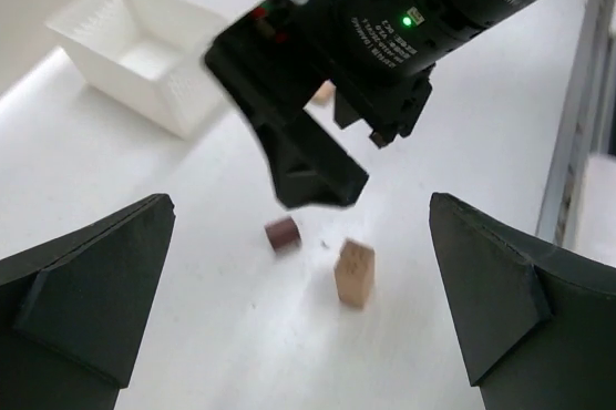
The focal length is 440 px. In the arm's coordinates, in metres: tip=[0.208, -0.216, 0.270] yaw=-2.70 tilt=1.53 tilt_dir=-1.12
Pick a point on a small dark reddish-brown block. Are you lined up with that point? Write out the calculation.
Small dark reddish-brown block: at (283, 233)
Going straight down, the gripper lands at: (344, 364)
Gap right in the picture ≈ -0.053 m
Gap up in the picture ≈ 0.115 m
Picture right, in the arm's axes = (cos(yaw), sin(yaw)) = (cos(-2.70), sin(-2.70)) = (-0.904, -0.427)
Picture up, in the arm's axes = (-sin(yaw), cos(yaw)) = (0.427, -0.904)
Move = gap right × picture right + gap up × picture up = -0.053 × (-0.904, -0.427) + 0.115 × (0.427, -0.904) = (0.097, -0.081) m
Target = tip + move = (0.208, -0.216) + (0.097, -0.081) = (0.305, -0.297) m
Length of the move = √(0.097² + (-0.081)²) = 0.126 m
Lined up (within 0.02 m)? 0.126 ≥ 0.02, so no
